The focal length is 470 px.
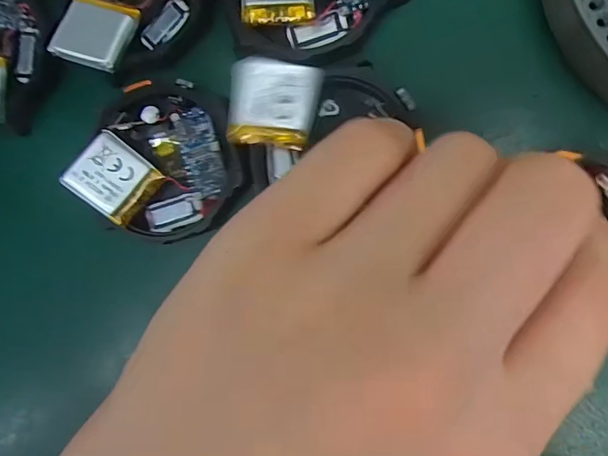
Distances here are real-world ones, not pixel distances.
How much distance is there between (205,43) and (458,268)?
0.350ft

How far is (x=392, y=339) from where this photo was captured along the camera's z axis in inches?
3.18

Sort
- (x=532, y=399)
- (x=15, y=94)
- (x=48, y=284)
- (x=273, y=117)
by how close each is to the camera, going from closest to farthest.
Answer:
(x=532, y=399), (x=273, y=117), (x=15, y=94), (x=48, y=284)

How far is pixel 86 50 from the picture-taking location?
139 mm

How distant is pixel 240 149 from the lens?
13.8 cm

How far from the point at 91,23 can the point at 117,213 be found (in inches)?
2.27

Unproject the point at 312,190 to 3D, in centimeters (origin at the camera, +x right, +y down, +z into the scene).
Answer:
(0.2, -0.7, 9.1)

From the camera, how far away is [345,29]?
13.8 cm

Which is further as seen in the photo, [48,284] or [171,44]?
[48,284]

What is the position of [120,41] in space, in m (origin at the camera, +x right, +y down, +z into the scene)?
(-0.056, -0.057, 0.143)

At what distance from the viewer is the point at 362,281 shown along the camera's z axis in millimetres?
83

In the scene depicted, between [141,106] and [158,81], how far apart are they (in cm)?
1.0

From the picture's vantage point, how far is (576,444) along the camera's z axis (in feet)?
0.433

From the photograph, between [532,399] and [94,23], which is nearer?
[532,399]

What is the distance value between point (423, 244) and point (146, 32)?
4.52 inches

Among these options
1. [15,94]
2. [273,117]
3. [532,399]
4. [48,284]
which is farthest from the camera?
[48,284]

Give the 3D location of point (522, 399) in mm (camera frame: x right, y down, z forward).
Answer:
(37, 29, 80)

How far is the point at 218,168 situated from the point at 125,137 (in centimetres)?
3.1

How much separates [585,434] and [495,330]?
8.2cm

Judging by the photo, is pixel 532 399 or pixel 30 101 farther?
pixel 30 101

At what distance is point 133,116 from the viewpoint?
5.74 inches

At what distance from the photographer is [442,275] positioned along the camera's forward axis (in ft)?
0.269

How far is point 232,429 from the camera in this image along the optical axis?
0.285ft
